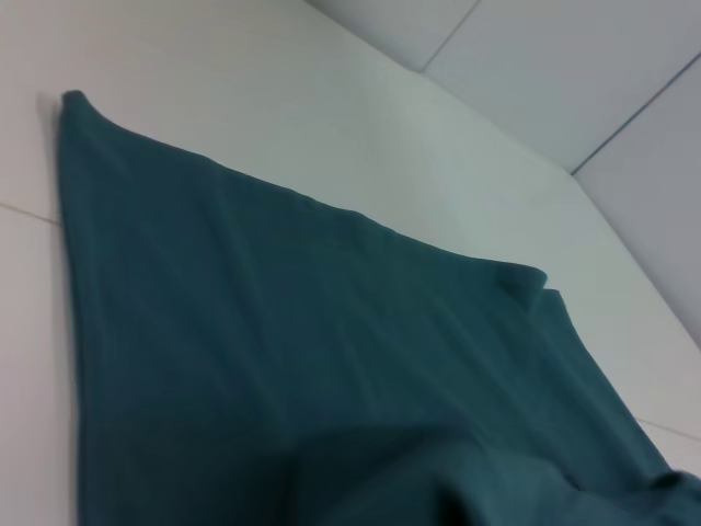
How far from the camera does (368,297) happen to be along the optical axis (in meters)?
0.436

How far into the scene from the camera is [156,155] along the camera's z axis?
39.3cm

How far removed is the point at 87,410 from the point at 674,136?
1013mm

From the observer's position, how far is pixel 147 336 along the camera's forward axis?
29.4cm

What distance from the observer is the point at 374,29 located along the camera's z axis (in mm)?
872

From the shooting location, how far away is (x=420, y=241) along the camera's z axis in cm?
54.6

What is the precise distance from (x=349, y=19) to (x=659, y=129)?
52.8 centimetres

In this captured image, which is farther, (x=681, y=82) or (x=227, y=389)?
(x=681, y=82)

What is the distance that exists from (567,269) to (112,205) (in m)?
0.570

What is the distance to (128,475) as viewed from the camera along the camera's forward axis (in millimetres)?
242

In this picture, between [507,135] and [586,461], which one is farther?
[507,135]

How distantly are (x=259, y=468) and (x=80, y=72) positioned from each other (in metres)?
0.271

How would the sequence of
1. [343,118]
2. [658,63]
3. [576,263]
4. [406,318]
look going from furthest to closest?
[658,63]
[576,263]
[343,118]
[406,318]

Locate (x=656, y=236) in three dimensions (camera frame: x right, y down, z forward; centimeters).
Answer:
(47.6, -4.8, 102.5)

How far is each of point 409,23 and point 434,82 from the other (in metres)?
0.102

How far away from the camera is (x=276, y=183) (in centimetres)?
47.4

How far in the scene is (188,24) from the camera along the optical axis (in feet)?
1.845

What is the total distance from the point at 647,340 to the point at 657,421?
171mm

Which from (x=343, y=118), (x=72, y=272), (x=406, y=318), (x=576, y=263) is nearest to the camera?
(x=72, y=272)

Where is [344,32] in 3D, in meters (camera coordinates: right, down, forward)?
(0.001, -0.295, 0.841)

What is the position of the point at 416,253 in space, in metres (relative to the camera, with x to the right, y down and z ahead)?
(0.058, -0.011, 0.526)

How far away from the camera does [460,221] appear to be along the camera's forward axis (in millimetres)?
654
